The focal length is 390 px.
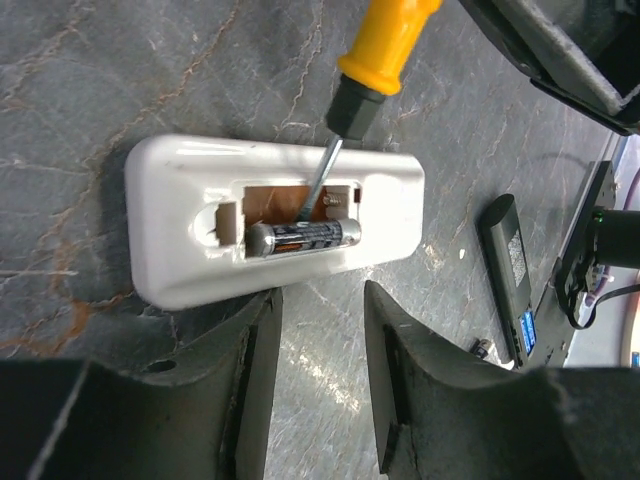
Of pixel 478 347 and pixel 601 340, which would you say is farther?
pixel 601 340

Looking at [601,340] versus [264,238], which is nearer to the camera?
[264,238]

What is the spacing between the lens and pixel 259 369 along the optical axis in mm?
102

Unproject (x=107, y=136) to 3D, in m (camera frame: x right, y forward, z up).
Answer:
(-0.061, 0.108, 0.029)

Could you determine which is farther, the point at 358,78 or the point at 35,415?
the point at 358,78

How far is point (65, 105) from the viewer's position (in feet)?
0.330

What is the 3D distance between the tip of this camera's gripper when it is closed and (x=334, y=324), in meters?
0.034

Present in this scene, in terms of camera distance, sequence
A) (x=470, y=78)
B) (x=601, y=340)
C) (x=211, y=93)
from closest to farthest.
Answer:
(x=211, y=93) < (x=470, y=78) < (x=601, y=340)

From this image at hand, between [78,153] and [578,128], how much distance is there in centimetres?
44.9

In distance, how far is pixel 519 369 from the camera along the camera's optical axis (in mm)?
328

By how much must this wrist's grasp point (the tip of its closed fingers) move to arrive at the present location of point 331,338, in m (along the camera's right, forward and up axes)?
(0.005, 0.028, -0.025)

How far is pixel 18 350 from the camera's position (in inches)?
3.89

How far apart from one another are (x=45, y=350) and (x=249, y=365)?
59 millimetres

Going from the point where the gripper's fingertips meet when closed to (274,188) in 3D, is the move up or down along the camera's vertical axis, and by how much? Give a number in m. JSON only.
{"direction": "up", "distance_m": 0.036}

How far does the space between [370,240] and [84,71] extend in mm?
109

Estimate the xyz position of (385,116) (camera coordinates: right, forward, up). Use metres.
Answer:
(0.029, 0.189, 0.060)

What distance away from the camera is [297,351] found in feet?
0.538

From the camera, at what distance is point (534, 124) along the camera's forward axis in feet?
1.043

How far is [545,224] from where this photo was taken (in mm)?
357

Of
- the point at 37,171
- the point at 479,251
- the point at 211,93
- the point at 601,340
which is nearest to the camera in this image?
the point at 37,171

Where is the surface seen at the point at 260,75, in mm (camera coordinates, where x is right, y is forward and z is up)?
(-23, 139, 59)

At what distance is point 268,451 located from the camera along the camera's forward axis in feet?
0.520

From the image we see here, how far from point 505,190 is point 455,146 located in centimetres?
8.1

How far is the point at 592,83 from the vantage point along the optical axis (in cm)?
10.4

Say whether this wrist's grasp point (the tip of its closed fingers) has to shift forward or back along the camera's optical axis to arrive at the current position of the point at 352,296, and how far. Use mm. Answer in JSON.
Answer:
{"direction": "forward", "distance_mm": 36}

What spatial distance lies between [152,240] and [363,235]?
0.079 meters

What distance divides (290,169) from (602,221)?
0.421m
